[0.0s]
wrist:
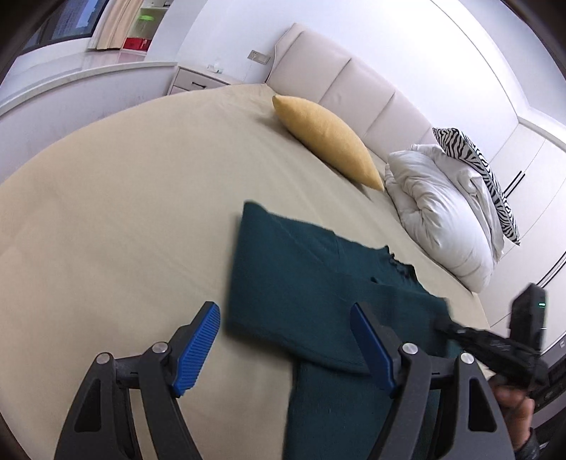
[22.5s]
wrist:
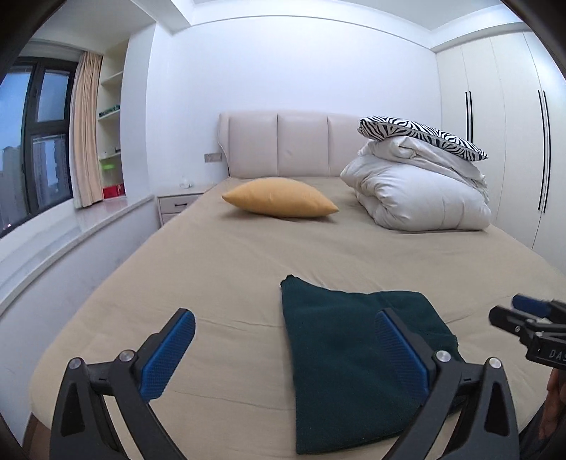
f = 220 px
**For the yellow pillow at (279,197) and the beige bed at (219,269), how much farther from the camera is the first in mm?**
roughly 308 mm

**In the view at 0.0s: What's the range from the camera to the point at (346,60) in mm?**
roughly 1218 mm

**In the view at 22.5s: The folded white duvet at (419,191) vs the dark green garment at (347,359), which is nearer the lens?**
the dark green garment

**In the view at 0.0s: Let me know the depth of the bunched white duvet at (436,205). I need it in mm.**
roughly 553 mm

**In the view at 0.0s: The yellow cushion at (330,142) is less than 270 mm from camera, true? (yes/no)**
no

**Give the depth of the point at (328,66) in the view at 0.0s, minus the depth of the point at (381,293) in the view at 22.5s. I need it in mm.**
899 mm

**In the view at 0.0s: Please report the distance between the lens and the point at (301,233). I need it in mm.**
roughly 273 mm

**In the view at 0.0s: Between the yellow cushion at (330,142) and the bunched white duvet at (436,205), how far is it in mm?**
roughly 382 mm

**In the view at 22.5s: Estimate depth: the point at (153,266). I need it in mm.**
roughly 474 mm

